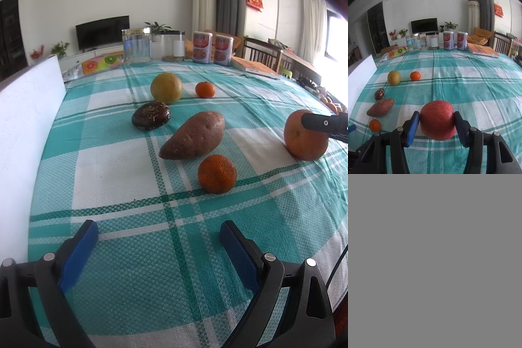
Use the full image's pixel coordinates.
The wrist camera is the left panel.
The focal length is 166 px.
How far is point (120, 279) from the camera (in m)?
0.093
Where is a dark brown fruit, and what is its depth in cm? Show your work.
Position in the image: (150, 116)
Edges: (131, 122), (169, 109)
Size in the image = √((169 - 131)² + (122 - 109)²) = 40 px
Physical size ≈ 4.6 cm
Distance = focal length · physical size / size in the image = 166 · 4.6 / 40 = 19.1 cm
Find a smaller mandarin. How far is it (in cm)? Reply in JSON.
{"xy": [205, 89], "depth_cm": 24.0}
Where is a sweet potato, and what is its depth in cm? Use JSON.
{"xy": [192, 137], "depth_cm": 13.5}
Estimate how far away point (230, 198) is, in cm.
13.1
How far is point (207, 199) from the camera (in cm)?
13.1
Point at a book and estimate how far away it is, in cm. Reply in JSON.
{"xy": [256, 68], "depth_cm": 42.6}
